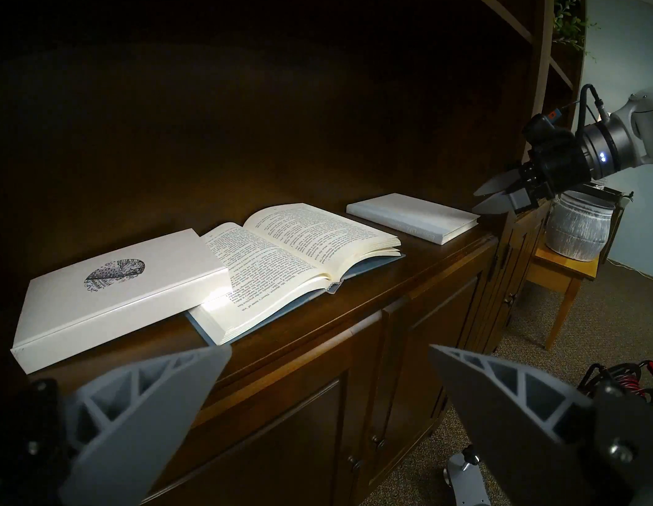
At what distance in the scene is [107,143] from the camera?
1.179ft

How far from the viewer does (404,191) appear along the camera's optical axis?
83.7 cm

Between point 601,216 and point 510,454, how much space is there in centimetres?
158.2

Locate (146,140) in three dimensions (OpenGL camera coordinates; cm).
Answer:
(-25.0, 15.7, -39.2)

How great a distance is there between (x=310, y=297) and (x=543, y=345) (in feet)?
5.135

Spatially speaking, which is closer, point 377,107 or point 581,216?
point 377,107

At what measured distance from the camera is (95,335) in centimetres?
27.1

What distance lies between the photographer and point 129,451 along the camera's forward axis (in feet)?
0.205

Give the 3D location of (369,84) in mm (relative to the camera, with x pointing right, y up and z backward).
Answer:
(93, 365, -632)

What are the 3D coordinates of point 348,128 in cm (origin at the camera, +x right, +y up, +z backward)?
(4.8, 26.7, -63.6)

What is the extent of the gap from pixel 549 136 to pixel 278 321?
0.433 metres

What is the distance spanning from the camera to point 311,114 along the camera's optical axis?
0.563 metres

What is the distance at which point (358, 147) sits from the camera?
0.676 m

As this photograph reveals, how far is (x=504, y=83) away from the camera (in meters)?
0.556

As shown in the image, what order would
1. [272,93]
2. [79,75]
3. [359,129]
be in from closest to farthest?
[79,75] → [272,93] → [359,129]

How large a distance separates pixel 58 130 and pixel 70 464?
0.432 m

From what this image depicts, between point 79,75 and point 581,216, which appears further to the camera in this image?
point 581,216

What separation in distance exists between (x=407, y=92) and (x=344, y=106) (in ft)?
0.730

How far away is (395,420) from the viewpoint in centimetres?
58.6

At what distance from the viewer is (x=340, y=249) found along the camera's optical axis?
1.354 feet

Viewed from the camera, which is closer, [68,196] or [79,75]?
[79,75]

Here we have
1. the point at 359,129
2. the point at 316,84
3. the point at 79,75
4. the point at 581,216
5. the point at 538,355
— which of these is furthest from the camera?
the point at 538,355

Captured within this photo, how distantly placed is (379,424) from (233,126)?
58.7 centimetres
